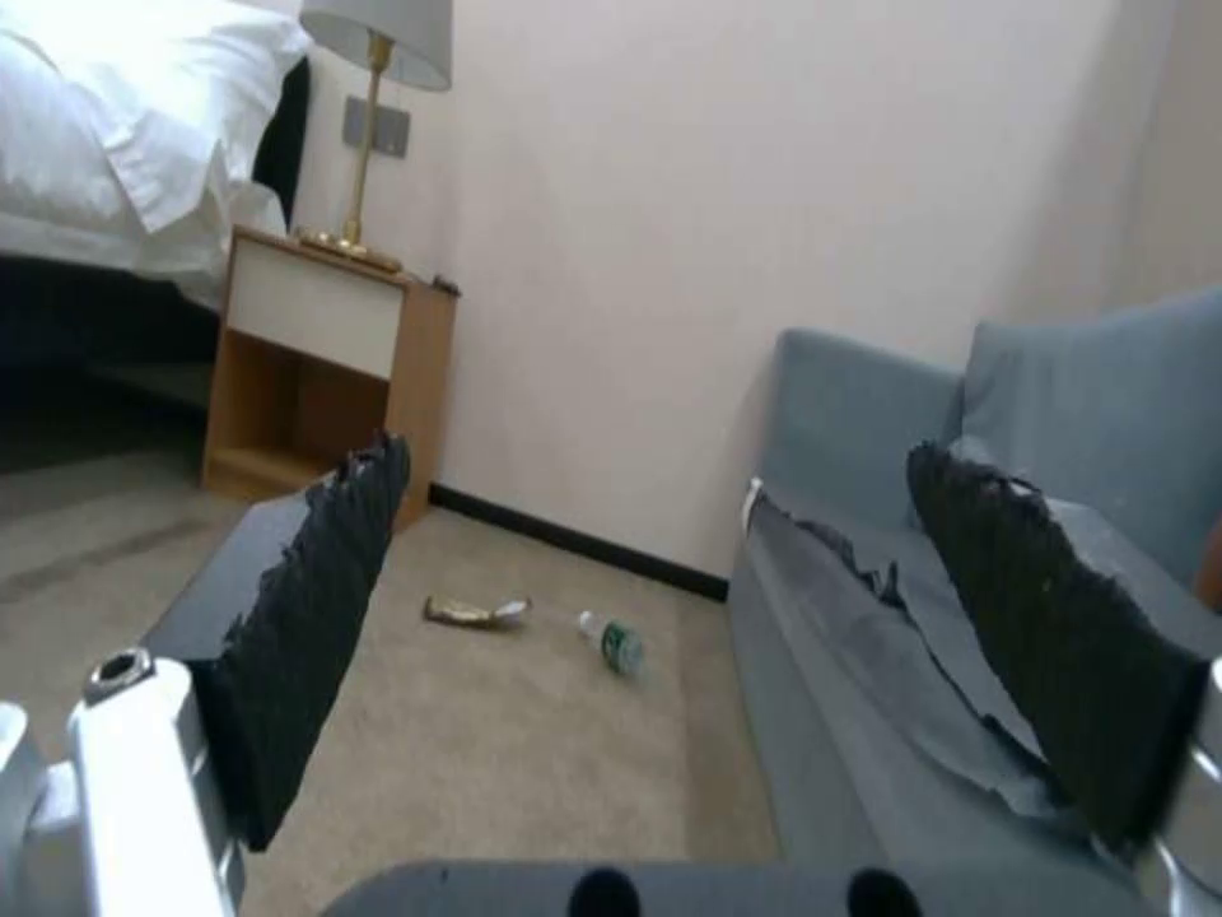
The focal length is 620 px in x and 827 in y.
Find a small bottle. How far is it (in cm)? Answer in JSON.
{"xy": [618, 641], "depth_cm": 117.0}
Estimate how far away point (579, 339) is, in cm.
170.2
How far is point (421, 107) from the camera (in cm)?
167.9
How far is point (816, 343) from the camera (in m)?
1.529
